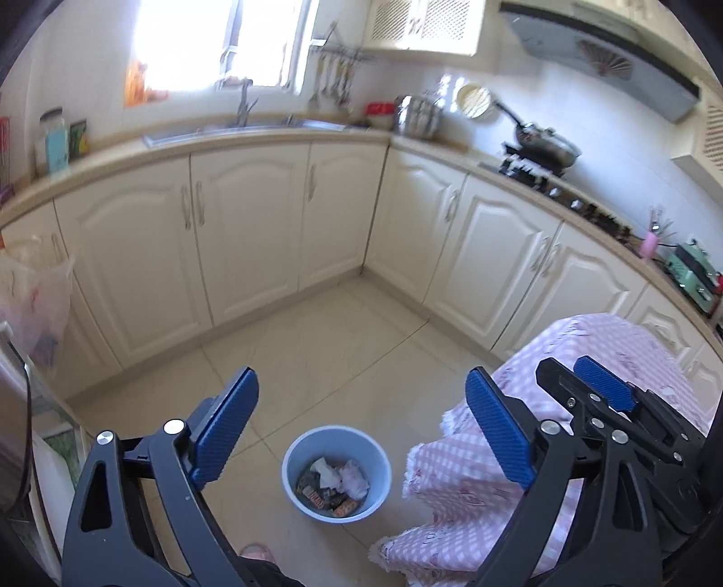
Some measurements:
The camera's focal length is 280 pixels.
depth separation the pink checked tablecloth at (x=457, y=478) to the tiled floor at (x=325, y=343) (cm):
84
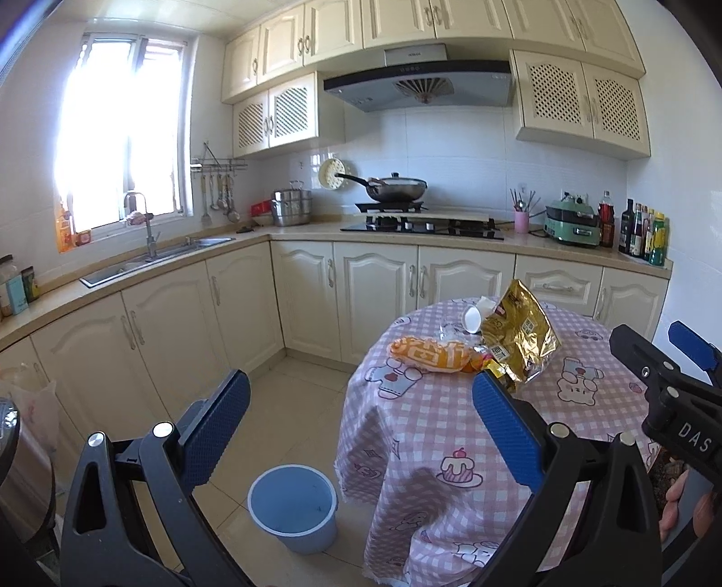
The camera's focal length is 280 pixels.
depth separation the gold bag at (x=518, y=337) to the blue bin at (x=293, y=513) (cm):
34
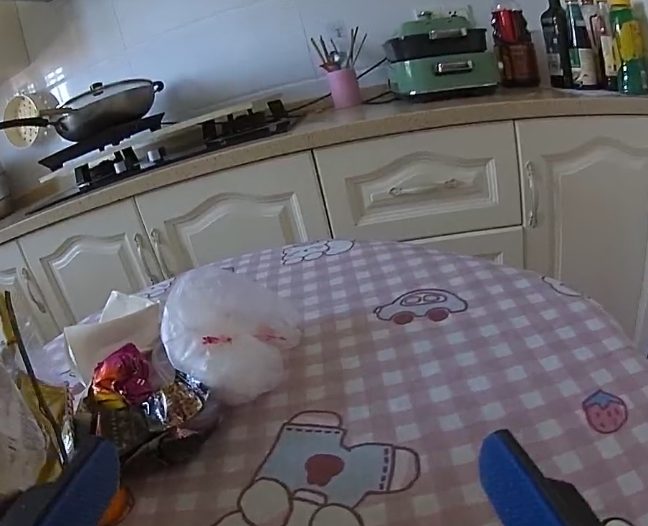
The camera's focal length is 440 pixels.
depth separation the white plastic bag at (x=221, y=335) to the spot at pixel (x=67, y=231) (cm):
67
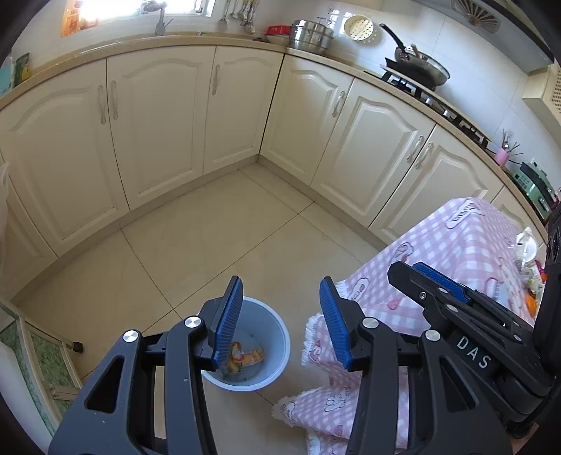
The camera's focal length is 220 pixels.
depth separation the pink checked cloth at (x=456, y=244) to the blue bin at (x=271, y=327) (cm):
33
